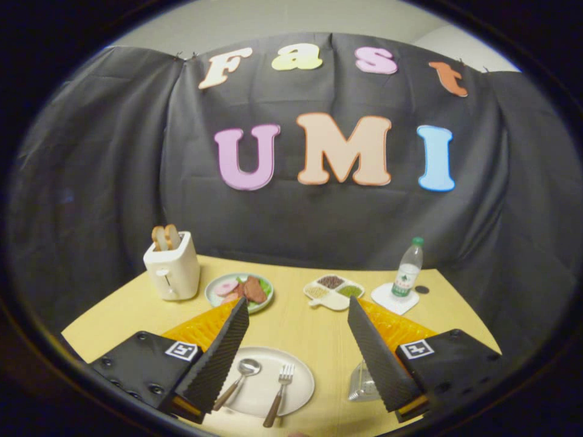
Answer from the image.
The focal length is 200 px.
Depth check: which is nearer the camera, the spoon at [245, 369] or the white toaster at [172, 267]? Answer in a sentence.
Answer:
Of the white toaster at [172, 267] and the spoon at [245, 369], the one nearer the lens is the spoon.
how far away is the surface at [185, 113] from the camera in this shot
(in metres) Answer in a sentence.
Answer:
The distance between the lens and the surface at [185, 113] is 0.741 m.
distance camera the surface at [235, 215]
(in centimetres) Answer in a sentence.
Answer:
Measured from the camera, the surface at [235, 215] is 81.9 cm away.
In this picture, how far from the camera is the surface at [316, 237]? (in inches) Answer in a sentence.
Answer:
From the lens, the surface at [316, 237] is about 30.3 in away.
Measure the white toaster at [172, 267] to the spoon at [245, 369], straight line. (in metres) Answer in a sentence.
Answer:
Going straight from the white toaster at [172, 267] to the spoon at [245, 369] covers 0.348 m.
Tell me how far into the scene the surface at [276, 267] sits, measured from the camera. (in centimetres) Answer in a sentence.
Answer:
The surface at [276, 267] sits 72.0 cm from the camera.
